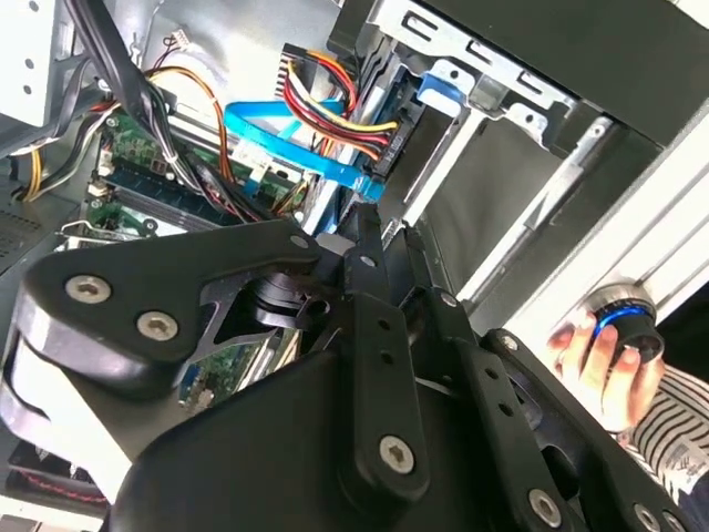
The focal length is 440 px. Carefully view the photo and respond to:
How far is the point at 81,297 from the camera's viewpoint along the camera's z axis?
0.067 meters

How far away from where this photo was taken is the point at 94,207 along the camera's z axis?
0.349 metres

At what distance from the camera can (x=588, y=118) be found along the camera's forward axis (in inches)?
6.40

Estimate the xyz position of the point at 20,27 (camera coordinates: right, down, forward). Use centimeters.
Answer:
(-11.6, -8.3, 15.2)

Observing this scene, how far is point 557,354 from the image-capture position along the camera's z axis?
1.442 ft

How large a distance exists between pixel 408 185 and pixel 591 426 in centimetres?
12.5

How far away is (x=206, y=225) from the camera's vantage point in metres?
0.343

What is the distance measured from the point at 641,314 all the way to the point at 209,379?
42.7 cm

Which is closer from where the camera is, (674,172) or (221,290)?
(221,290)

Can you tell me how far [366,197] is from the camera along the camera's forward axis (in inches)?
7.64

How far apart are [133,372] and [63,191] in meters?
0.359

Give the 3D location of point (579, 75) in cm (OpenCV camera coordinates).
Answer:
(7.8, -6.5, 15.0)

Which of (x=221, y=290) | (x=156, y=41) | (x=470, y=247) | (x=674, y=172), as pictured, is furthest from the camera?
(x=674, y=172)

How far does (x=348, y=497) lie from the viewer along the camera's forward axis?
0.198 feet

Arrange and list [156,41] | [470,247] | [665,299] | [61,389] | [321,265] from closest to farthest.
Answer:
1. [61,389]
2. [321,265]
3. [470,247]
4. [156,41]
5. [665,299]

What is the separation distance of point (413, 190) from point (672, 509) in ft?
0.470

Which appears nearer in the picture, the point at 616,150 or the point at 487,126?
the point at 616,150

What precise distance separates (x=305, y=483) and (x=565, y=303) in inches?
16.92

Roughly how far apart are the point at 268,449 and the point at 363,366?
2.2 cm

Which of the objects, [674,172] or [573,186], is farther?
[674,172]

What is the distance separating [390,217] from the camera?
20.5 centimetres

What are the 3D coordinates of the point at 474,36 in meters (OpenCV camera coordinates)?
(0.041, -0.077, 0.147)

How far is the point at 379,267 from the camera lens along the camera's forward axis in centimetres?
12.2
